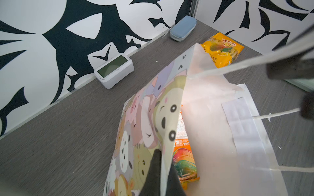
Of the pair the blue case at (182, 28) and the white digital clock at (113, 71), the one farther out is the blue case.
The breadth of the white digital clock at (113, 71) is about 8cm.
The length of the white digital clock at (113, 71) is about 13cm.
